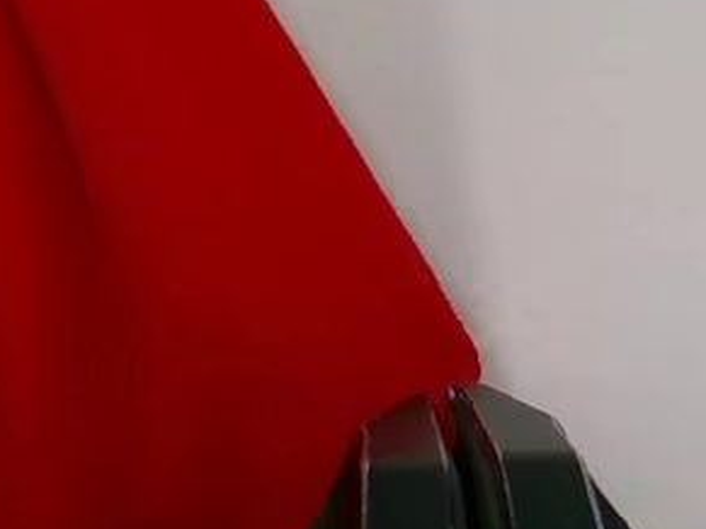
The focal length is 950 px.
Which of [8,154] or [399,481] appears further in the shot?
[8,154]

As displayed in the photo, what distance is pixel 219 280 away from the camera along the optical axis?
0.325 feet

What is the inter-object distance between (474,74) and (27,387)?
0.205 ft

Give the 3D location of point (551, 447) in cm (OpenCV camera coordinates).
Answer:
(1.5, 1.4, 7.2)

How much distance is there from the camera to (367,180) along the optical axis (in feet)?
0.362

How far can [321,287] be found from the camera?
100 mm

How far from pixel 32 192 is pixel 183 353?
0.093ft

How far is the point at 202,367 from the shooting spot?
0.315ft

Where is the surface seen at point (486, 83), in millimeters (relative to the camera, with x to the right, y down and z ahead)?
(16, -22, 115)

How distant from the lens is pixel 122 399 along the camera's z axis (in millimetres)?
99

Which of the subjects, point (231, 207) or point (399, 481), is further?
point (231, 207)

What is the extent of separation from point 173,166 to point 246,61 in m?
0.016

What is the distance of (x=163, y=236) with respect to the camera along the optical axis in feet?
0.332

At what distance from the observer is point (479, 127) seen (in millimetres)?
113

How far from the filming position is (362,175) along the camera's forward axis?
4.33 inches

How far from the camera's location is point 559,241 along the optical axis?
10.8 centimetres

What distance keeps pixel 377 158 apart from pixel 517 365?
30 millimetres

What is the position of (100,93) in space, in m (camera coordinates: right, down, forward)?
(-0.028, -0.019, 0.108)
